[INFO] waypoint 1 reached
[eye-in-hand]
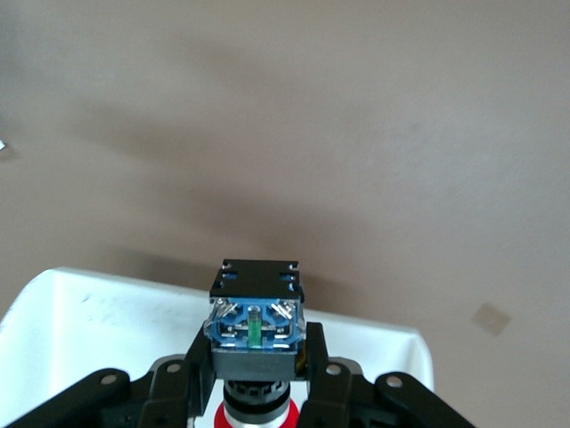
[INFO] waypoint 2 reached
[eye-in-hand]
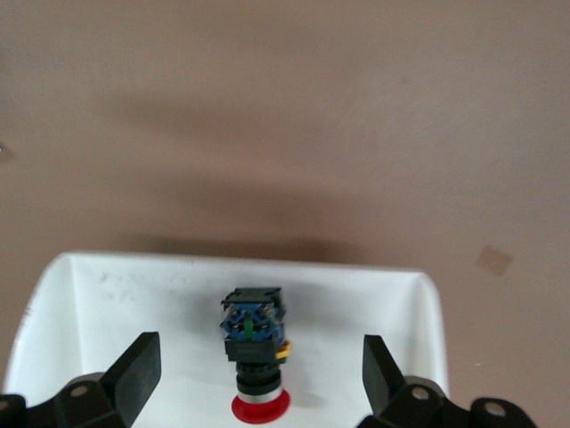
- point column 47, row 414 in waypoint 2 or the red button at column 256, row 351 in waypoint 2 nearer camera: Point column 47, row 414 in waypoint 2
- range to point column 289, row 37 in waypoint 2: 34 centimeters
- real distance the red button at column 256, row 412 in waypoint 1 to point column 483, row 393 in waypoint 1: 31 centimeters
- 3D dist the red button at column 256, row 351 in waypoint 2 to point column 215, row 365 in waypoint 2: 6 centimeters
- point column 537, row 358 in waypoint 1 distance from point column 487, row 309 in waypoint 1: 7 centimeters
